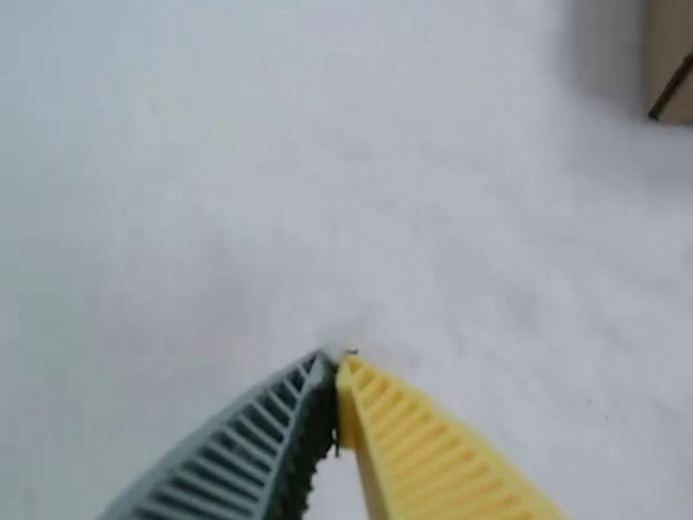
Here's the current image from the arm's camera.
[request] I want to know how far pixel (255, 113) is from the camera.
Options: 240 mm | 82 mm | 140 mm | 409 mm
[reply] 240 mm
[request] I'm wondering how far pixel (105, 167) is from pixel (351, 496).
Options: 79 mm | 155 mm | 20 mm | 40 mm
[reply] 155 mm
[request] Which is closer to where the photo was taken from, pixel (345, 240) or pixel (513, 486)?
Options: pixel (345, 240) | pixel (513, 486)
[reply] pixel (513, 486)
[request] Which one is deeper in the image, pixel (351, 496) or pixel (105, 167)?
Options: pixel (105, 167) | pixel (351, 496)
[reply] pixel (105, 167)
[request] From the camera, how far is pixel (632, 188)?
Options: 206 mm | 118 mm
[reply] 206 mm
